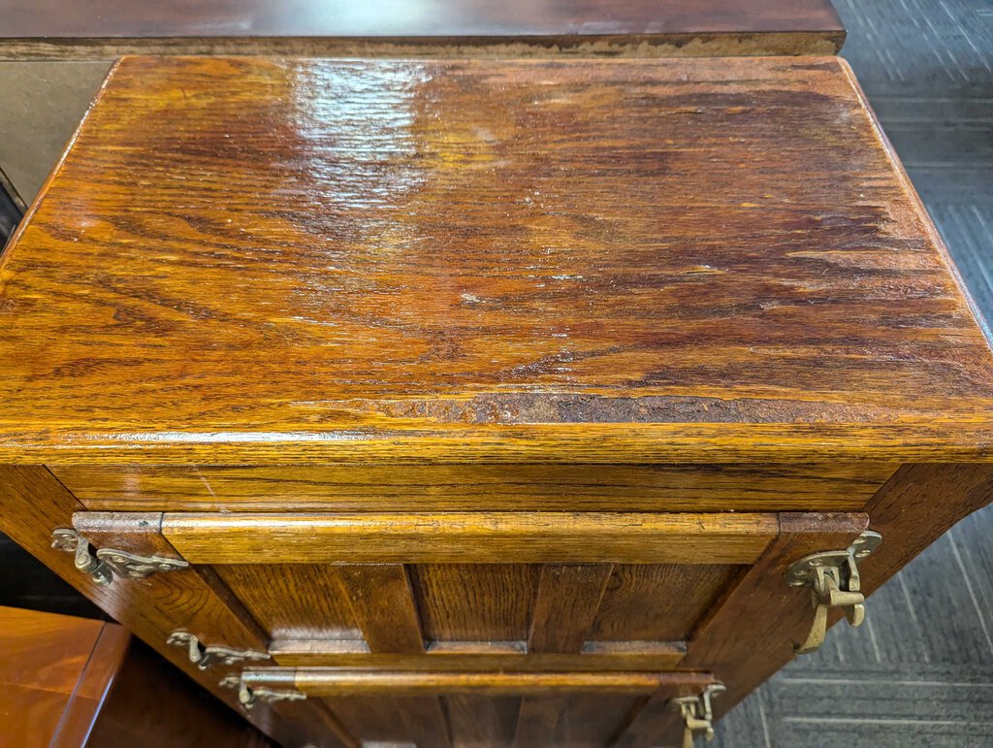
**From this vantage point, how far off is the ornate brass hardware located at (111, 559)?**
65.6 cm

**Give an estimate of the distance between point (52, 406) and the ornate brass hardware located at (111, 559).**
14.1 cm

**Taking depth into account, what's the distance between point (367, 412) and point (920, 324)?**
36.2 cm

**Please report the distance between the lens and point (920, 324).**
61.3 cm

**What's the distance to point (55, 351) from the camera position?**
59.2 cm

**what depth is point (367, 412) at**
56.8 cm

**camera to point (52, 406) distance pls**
56.8 cm

